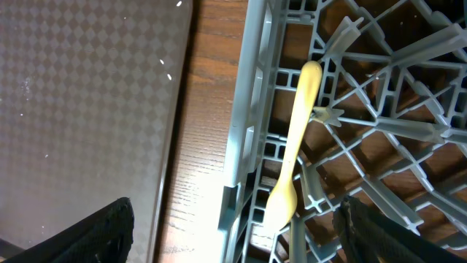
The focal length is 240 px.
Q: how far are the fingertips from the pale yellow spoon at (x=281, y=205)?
Around 12.6 centimeters
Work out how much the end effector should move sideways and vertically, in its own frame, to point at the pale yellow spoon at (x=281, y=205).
4.4 centimeters to the right, then 7.6 centimeters down
